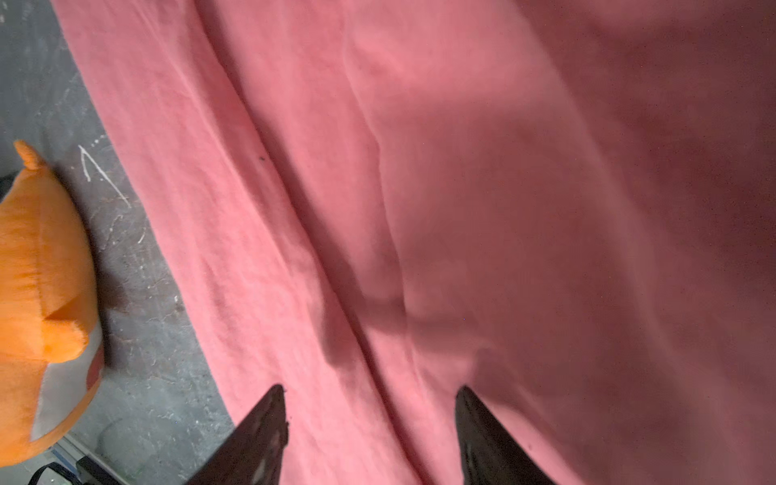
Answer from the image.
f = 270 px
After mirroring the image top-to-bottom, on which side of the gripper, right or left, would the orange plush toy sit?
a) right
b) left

b

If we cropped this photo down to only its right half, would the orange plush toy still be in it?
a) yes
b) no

b

